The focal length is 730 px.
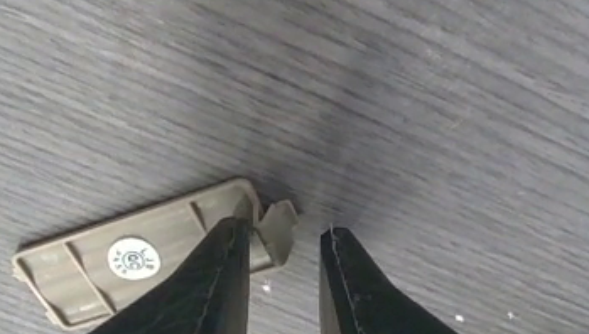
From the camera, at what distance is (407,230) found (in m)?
0.15

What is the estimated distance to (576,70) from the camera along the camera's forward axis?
13.4cm

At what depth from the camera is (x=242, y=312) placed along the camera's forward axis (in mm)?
152

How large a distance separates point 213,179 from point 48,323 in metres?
0.06

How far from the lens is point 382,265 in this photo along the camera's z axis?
0.16 m

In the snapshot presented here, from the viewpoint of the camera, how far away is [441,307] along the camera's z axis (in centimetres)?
16.6

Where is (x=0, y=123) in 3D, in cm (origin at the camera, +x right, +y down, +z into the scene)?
(-5.7, -0.8, 14.2)

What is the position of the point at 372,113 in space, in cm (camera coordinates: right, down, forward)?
(1.5, -1.0, 14.0)

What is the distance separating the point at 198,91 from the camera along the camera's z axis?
13.8cm

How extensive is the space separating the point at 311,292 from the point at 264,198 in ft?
0.09

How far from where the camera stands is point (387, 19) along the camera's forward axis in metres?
0.13

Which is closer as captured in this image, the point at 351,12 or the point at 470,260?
the point at 351,12

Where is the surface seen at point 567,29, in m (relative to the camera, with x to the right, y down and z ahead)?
(0.049, -0.025, 0.130)

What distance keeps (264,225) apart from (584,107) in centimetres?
6.7

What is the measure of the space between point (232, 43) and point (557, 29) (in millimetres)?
59

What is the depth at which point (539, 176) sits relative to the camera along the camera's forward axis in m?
0.15

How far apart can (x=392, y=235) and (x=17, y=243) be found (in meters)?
0.08

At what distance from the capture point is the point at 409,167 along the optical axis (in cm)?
14.6

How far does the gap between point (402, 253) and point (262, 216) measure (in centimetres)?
3.2

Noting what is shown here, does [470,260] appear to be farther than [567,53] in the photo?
Yes
